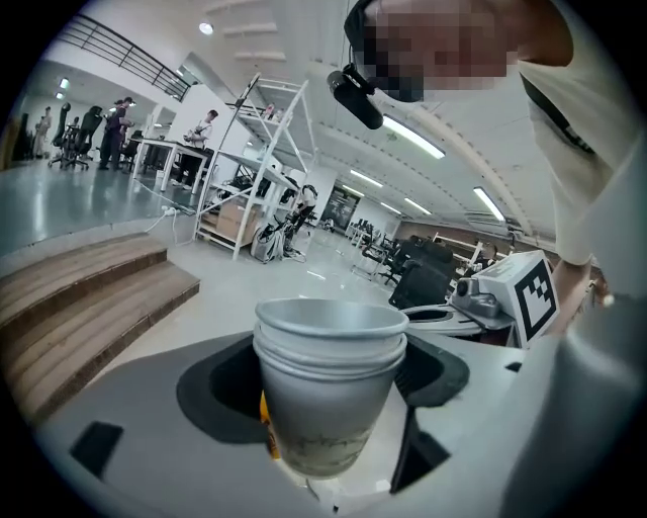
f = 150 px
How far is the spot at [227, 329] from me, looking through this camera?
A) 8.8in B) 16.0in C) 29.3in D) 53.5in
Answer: C
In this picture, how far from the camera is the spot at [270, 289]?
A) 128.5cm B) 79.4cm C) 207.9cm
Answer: A
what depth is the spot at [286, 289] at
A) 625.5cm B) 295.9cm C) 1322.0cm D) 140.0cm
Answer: D
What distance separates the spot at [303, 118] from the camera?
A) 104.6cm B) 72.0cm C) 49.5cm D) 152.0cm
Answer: D
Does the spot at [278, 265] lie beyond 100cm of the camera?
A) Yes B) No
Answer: A
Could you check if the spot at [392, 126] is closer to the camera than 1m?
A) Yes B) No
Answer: B
